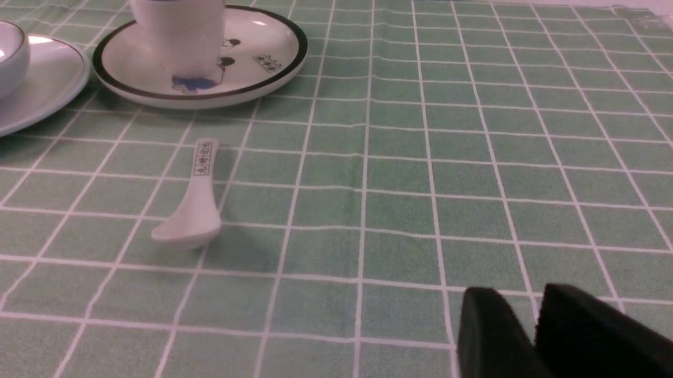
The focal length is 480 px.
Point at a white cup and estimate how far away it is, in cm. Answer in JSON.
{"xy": [181, 24], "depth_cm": 38.3}
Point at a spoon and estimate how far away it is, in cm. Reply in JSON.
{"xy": [192, 226], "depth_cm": 28.0}
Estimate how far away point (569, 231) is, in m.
0.304
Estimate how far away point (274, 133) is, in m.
0.380
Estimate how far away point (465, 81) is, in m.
0.443
